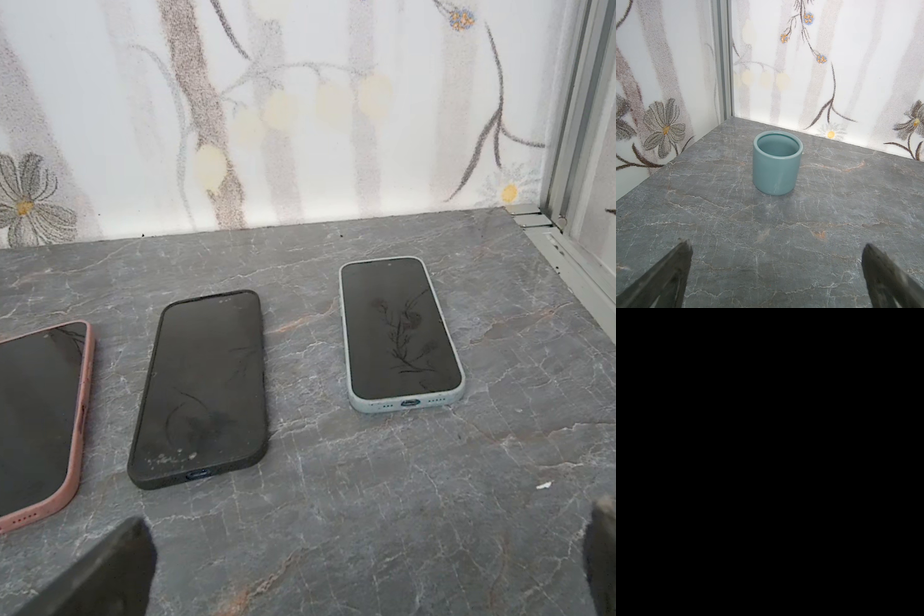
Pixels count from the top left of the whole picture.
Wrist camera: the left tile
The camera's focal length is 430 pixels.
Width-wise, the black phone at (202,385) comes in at eight centimetres.
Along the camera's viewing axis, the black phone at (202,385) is twenty-seven centimetres out.
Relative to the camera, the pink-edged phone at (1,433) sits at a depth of twenty-five centimetres.
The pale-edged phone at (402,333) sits thirty centimetres from the camera.
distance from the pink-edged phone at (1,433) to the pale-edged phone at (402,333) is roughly twenty-five centimetres
